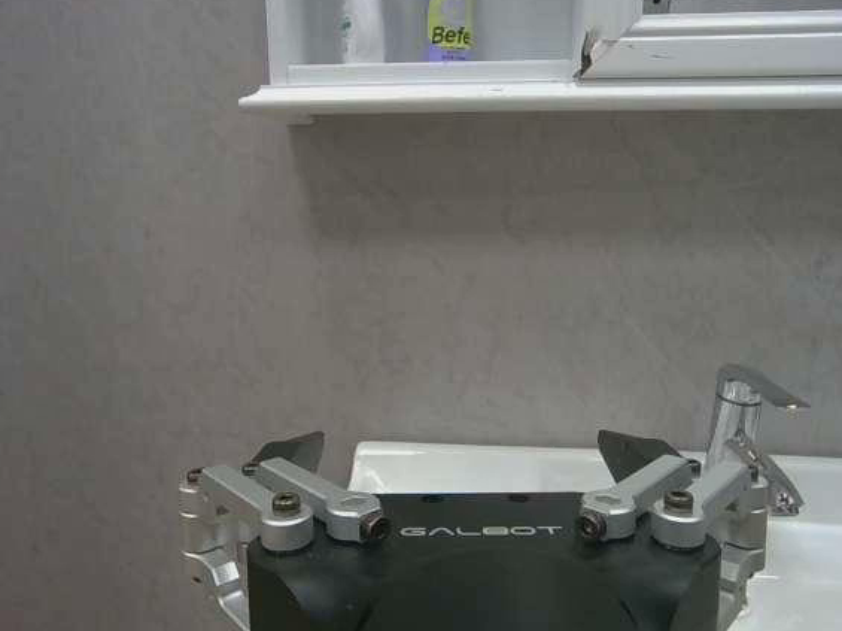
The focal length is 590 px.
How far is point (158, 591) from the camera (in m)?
0.788
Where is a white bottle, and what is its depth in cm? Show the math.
Pixel: (361, 32)
Endpoints: (343, 3), (380, 1)
Size in pixels = √((380 - 343)² + (3 - 1)²) = 37 px
Real size ≈ 3.4 cm
Depth = focal length × real size / size in pixels = 590 × 3.4 / 37 = 54.2 cm
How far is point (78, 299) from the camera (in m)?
0.704
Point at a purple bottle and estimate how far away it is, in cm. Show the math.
Pixel: (450, 0)
Endpoints: (427, 0), (473, 2)
Size in pixels = √((473 - 427)² + (2 - 0)²) = 46 px
Real size ≈ 4.2 cm
Depth = focal length × real size / size in pixels = 590 × 4.2 / 46 = 53.9 cm
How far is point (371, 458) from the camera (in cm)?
66.8
